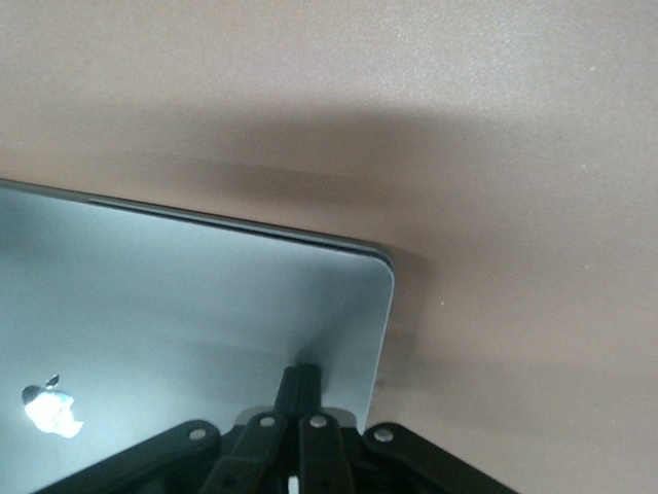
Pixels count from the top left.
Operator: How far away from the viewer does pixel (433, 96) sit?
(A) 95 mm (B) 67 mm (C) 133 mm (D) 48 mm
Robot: (C) 133 mm
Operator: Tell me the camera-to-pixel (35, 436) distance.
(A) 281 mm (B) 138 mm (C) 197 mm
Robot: (C) 197 mm
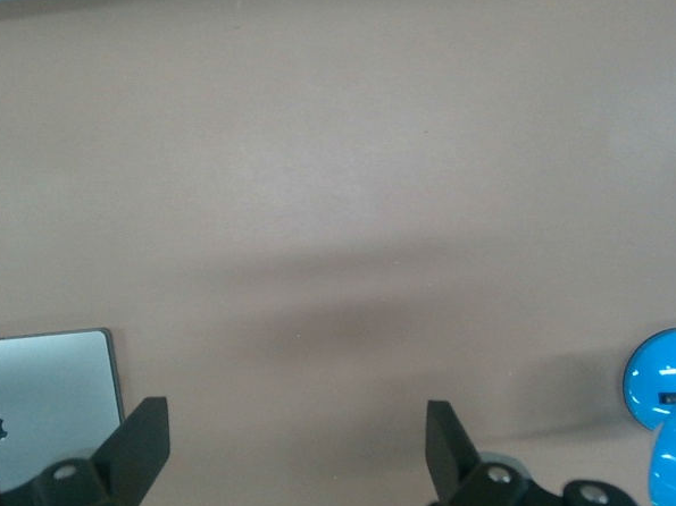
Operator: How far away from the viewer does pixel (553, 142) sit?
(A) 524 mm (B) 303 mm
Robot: (A) 524 mm
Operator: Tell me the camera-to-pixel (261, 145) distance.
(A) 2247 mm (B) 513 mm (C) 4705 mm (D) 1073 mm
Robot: (B) 513 mm
